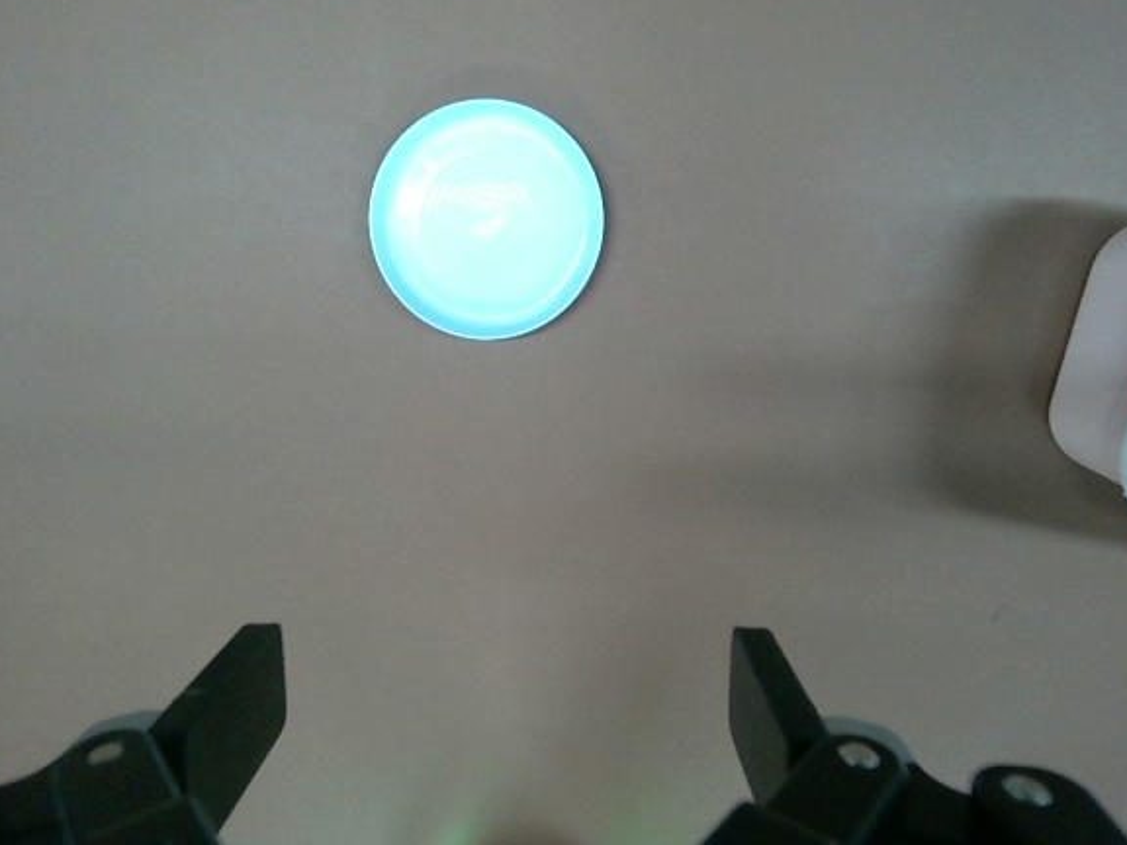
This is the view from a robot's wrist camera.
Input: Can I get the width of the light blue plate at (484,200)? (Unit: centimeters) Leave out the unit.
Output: 18.3
